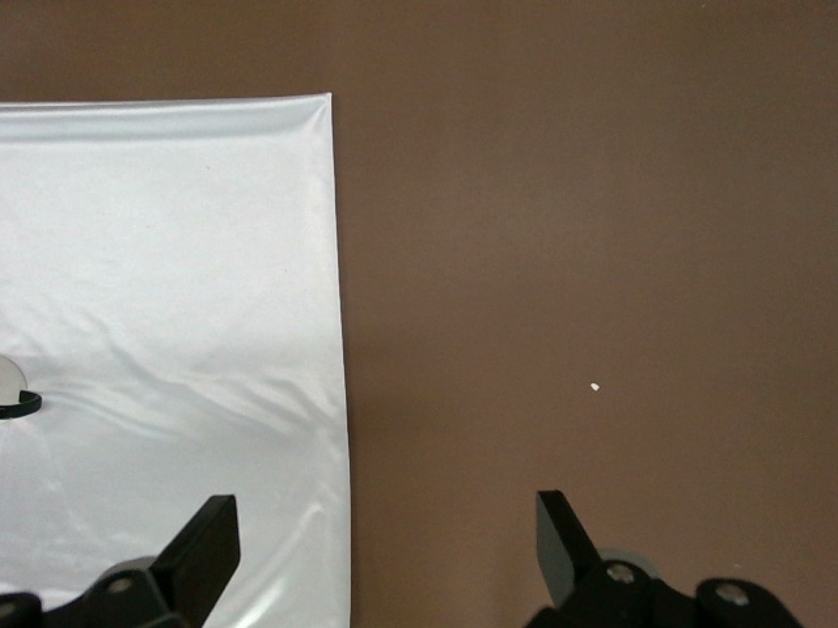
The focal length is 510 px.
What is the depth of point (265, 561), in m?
0.631
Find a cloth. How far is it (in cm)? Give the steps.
Location: (170, 301)
Opposite edges: (15, 361), (342, 361)
Size in pixels = 342 − 15 = 327 px
True size ≈ 40.2 cm
Distance = focal length × true size / size in pixels = 510 × 40.2 / 327 = 62.7 cm
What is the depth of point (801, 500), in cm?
62.0
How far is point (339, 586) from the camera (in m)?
0.633
